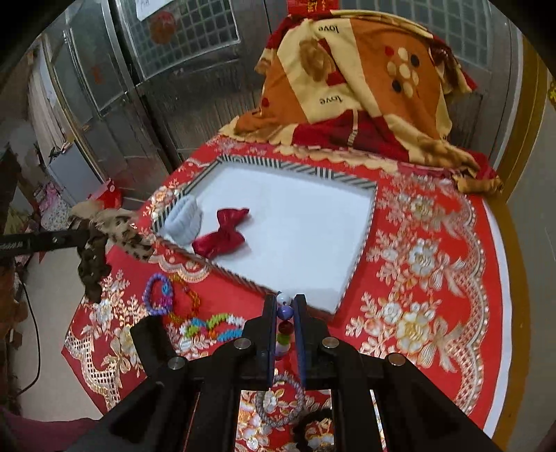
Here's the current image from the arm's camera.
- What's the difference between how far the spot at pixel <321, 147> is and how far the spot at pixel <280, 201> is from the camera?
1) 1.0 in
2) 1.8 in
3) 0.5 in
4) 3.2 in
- 4) 3.2 in
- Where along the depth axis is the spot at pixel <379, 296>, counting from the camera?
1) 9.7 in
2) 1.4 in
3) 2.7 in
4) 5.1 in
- 1) 9.7 in
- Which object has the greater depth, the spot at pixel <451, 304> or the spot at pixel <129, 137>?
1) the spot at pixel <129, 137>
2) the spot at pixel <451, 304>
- 1) the spot at pixel <129, 137>
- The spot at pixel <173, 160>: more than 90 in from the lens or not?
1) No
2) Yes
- 1) No
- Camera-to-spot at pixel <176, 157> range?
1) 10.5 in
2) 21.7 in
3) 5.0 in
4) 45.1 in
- 4) 45.1 in
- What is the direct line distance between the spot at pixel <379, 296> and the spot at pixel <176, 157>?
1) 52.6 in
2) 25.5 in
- 1) 52.6 in
